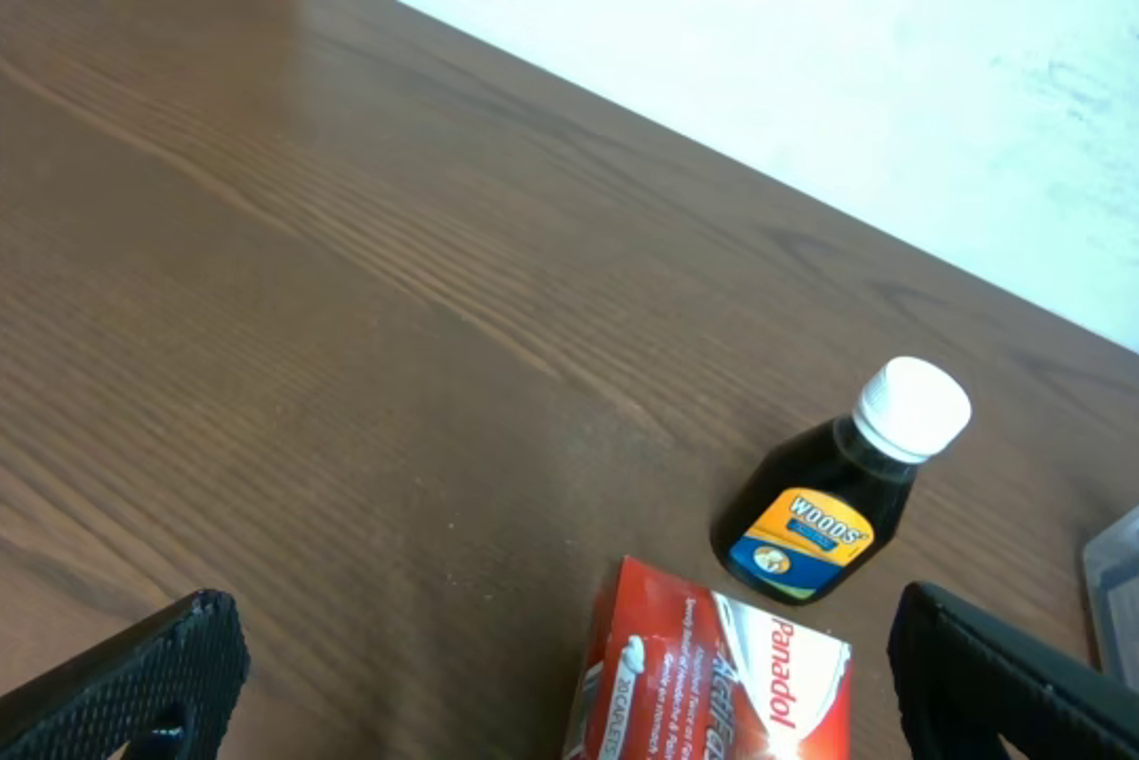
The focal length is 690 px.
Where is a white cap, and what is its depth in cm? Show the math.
Position in the image: (914, 410)
Endpoints: (876, 445), (947, 373)
Size in the image = sqrt((947 - 876)**2 + (445 - 373)**2) = 101 px
Real size ~ 3.4 cm
Depth = focal length * real size / size in the image = 690 * 3.4 / 101 = 23.2 cm
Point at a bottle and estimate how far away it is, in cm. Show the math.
Position in the image: (811, 518)
Endpoints: (805, 433), (892, 534)
Size in the image = sqrt((892 - 805)**2 + (534 - 433)**2) = 133 px
Real size ~ 4.7 cm
Depth = focal length * real size / size in the image = 690 * 4.7 / 133 = 24.4 cm
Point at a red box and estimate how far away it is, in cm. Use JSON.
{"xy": [711, 682], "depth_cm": 21.3}
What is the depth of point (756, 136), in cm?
57.7
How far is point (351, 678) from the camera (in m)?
0.22
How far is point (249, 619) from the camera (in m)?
0.22
